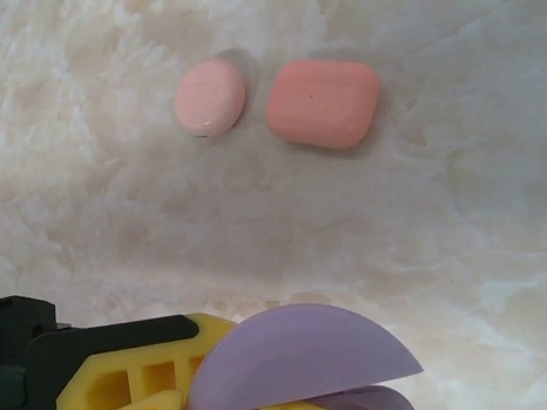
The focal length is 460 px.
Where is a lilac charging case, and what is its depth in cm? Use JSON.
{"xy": [305, 363], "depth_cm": 8.5}
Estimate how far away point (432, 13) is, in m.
0.23
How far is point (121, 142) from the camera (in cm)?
35.1
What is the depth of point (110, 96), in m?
0.36
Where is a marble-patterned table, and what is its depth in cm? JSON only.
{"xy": [58, 176], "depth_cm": 39.1}
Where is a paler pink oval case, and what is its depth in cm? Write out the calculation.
Pixel: (209, 95)
Edge pixels: (193, 133), (228, 62)
Size in pixels = √((228 - 193)² + (133 - 62)²) = 79 px
Real size ≈ 4.8 cm
Depth = focal length × real size / size in pixels = 460 × 4.8 / 79 = 27.9 cm
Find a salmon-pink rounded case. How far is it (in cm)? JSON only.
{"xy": [324, 105], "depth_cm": 23.8}
